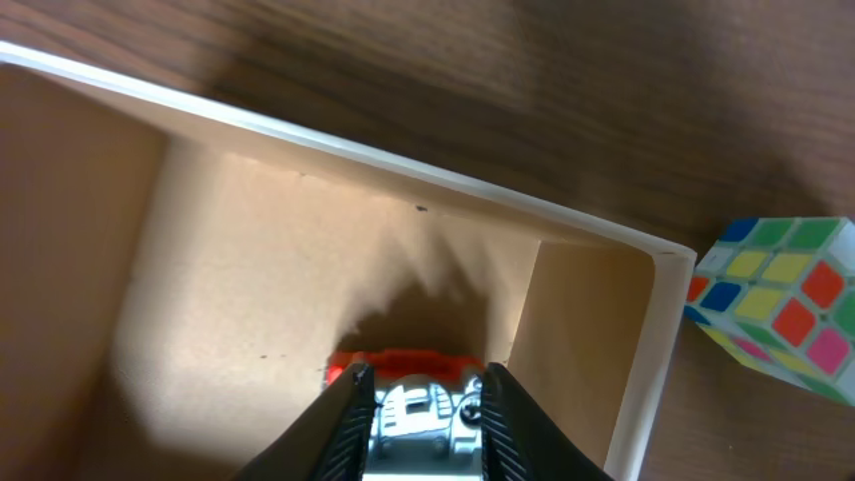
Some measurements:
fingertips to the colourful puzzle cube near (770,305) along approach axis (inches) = 2.9
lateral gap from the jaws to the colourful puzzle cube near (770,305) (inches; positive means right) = +5.4
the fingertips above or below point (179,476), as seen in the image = above
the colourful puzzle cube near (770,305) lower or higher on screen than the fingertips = higher
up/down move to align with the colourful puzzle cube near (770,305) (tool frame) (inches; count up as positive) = -1.0
